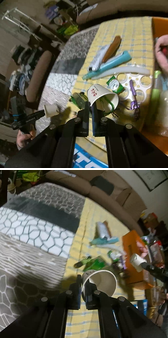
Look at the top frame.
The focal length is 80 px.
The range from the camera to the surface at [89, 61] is 318 mm.
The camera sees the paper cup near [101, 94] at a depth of 119 mm.
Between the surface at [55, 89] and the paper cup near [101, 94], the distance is 363 mm.
